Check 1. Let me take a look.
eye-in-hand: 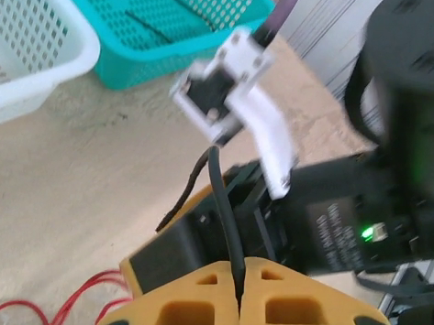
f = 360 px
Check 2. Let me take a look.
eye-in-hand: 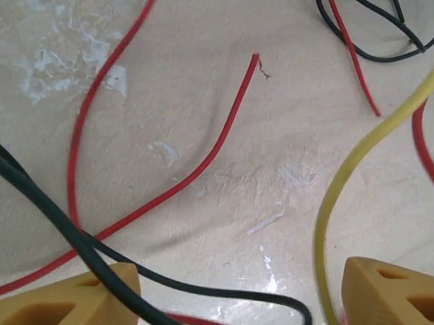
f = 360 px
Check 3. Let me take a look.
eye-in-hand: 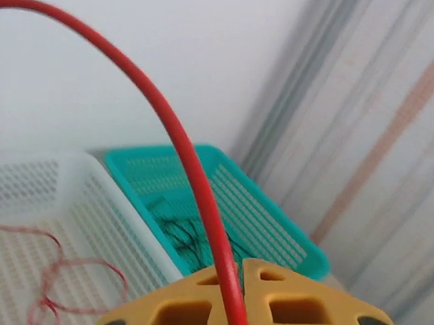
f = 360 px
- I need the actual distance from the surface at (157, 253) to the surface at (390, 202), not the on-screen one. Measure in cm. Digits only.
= 49.8
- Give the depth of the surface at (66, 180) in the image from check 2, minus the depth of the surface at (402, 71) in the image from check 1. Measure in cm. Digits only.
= 5.7
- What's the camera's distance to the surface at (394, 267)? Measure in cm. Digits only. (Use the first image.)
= 15.9
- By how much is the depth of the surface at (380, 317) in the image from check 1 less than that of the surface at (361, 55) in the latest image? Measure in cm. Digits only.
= 66.3
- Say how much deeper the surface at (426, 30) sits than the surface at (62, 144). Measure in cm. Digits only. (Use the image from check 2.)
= 10.8
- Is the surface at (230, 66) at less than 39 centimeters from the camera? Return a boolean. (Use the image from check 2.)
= True
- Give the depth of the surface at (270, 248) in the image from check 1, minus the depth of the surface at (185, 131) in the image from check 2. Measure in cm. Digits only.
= -2.3
